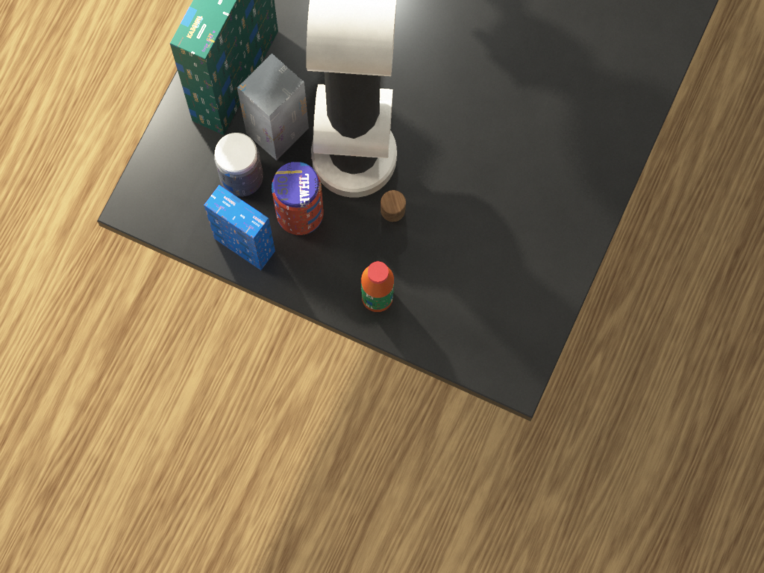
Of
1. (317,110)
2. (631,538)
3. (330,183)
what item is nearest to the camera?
(317,110)

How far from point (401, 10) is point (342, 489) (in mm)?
1062

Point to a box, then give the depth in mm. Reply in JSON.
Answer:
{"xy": [274, 106], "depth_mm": 2452}

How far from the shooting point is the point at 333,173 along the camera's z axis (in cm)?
259.8

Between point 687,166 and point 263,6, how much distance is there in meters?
1.289

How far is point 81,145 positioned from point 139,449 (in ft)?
2.150

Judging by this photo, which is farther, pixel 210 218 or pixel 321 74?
pixel 321 74

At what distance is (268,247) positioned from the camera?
8.357ft

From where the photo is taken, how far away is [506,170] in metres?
2.638

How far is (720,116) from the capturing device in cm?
354.6

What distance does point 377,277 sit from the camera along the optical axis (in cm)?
243.9

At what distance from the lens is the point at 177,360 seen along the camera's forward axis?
340.4 cm

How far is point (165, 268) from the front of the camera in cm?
345.2

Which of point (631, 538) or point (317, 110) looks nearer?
point (317, 110)

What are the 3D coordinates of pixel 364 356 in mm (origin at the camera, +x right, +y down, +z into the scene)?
(-35, 141, 3409)

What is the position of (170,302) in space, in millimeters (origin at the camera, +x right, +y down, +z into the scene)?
(-430, 33, 3434)

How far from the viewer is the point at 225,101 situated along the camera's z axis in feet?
8.410

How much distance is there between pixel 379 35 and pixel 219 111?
1.595ft
